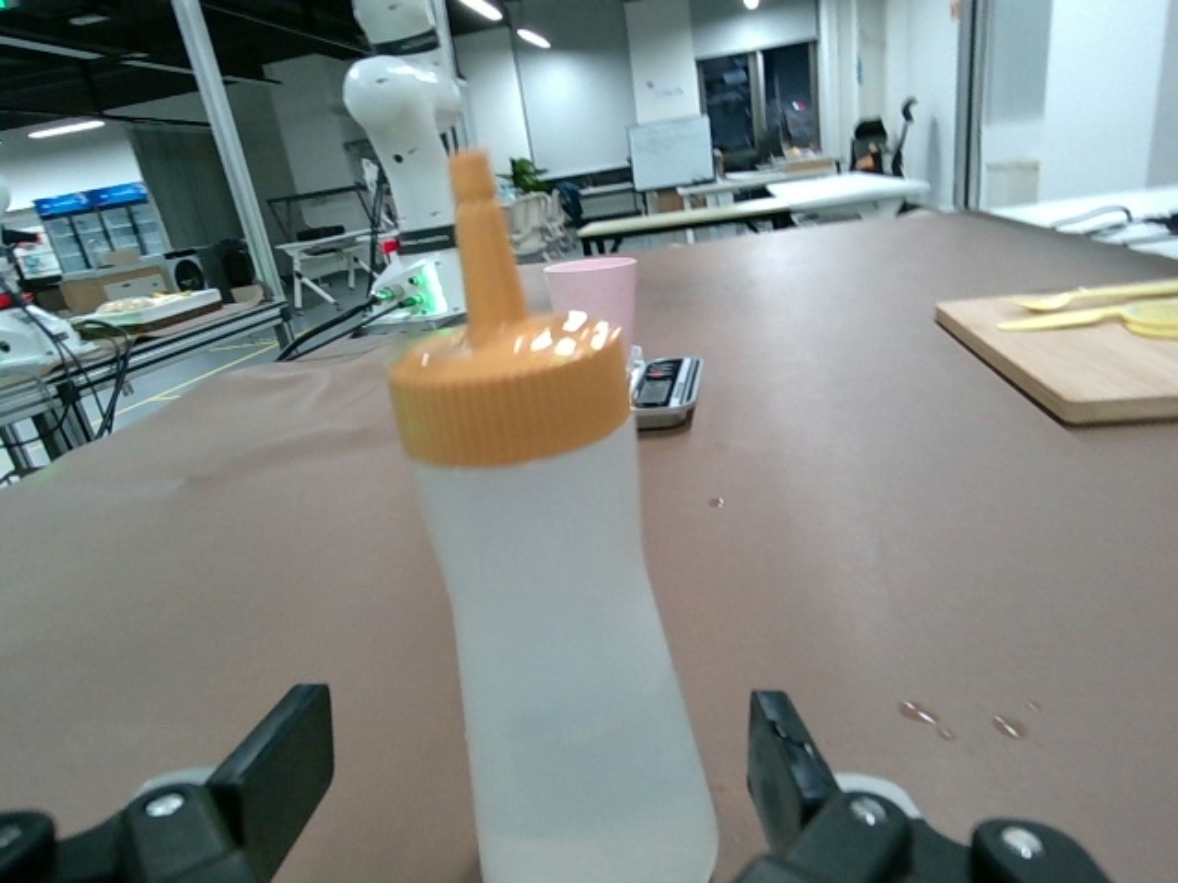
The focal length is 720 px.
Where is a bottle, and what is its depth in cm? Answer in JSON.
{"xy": [512, 405], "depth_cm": 13.3}
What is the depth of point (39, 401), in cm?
133.6
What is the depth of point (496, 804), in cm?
17.5
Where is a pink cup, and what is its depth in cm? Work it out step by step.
Location: (599, 286)
Opposite edges: (553, 304), (634, 304)
Span in the image = 634 - 553 = 81 px
Actual span ≈ 6.8 cm
Depth = focal length · actual span / span in the image = 720 · 6.8 / 81 = 60.4 cm
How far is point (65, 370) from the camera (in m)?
1.381
